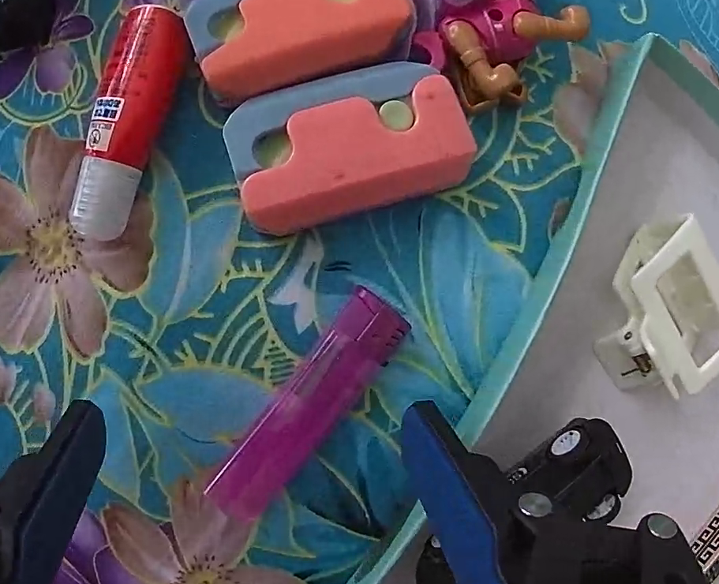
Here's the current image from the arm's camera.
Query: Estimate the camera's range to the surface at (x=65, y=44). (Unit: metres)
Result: 0.134 m
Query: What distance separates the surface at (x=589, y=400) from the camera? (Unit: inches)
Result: 6.1 in
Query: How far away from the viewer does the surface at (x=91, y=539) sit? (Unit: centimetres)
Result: 13.7 cm
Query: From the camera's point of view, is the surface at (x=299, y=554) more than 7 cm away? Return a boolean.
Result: true
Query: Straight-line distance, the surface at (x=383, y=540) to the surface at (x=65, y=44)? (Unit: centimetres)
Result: 20.8 cm
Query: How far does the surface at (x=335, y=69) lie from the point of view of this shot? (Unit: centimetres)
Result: 13.8 cm
